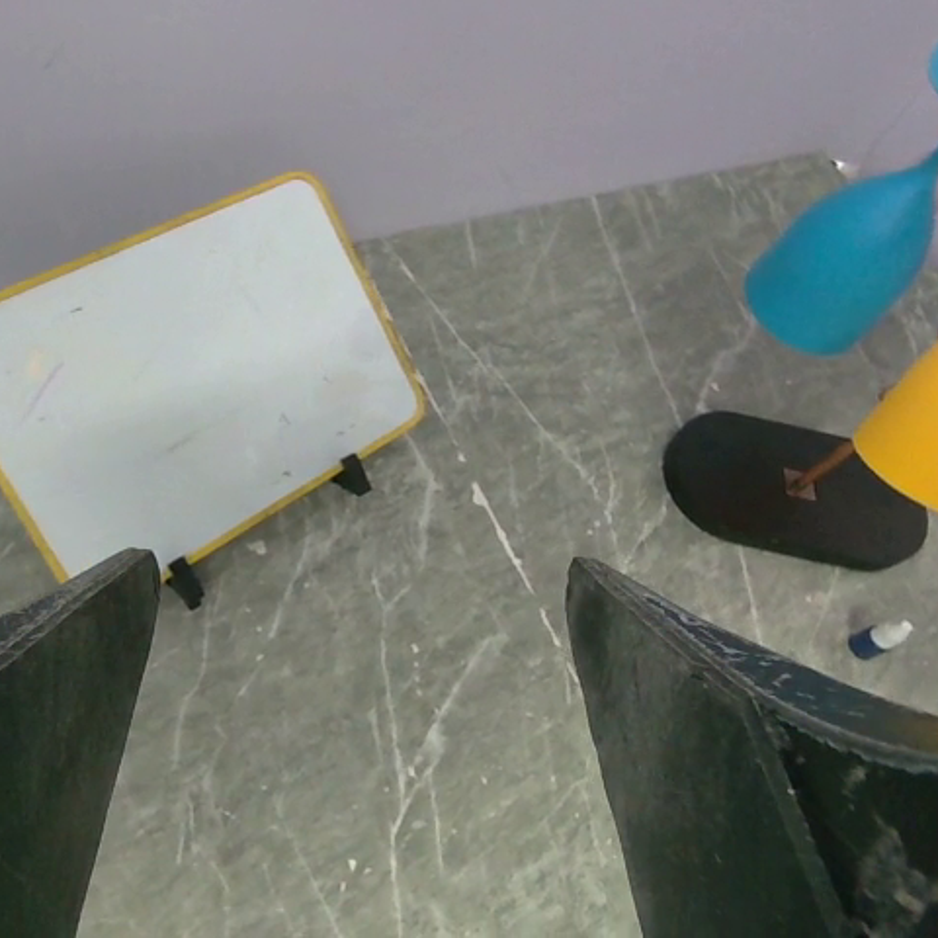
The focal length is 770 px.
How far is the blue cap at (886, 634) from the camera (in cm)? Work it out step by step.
Real size ≈ 4.9 cm
Opposite edges: (850, 651), (911, 624)
Size in the image = sqrt((911 - 850)^2 + (651 - 624)^2) = 67 px
Depth = focal length * real size / size in the image = 770 * 4.9 / 67 = 56.3 cm
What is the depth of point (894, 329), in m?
0.761
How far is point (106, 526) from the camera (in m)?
0.499
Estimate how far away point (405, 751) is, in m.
0.506
